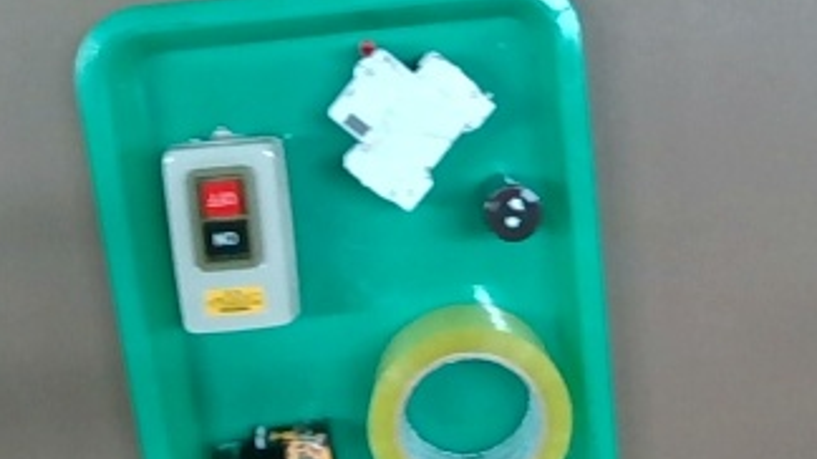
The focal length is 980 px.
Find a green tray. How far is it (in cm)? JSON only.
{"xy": [167, 71], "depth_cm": 52.8}
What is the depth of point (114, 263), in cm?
51.6
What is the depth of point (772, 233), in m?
0.577
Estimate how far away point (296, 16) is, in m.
0.509
